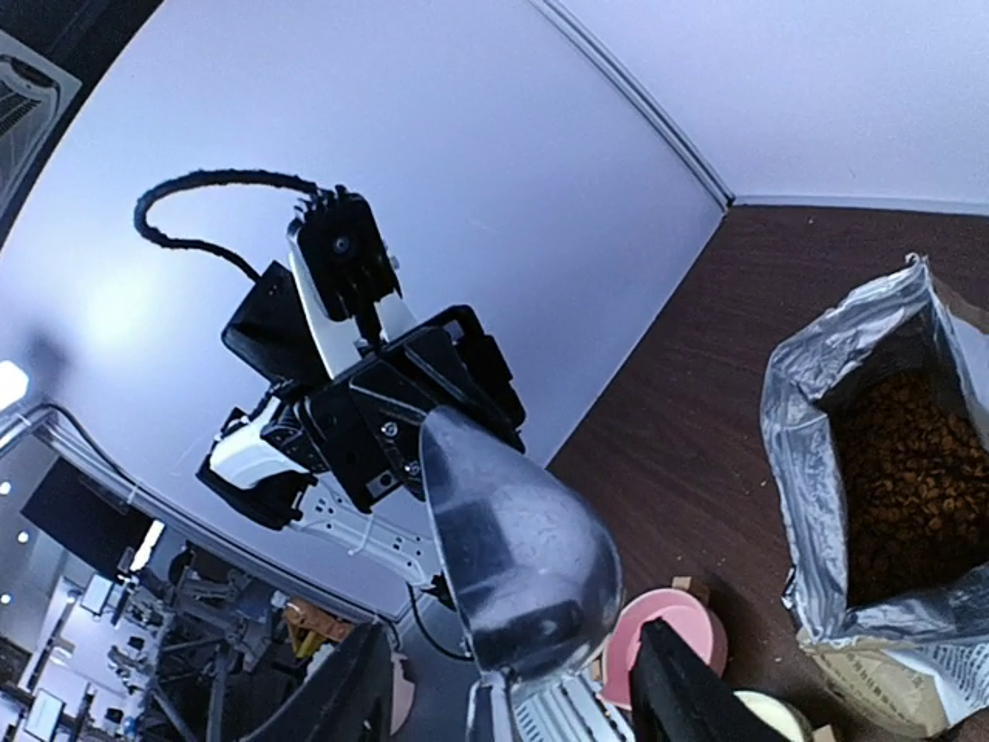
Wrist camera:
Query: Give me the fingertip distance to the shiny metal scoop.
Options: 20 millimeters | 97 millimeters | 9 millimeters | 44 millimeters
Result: 20 millimeters
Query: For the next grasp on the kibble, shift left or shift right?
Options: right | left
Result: right
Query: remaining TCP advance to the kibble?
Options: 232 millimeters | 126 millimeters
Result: 126 millimeters
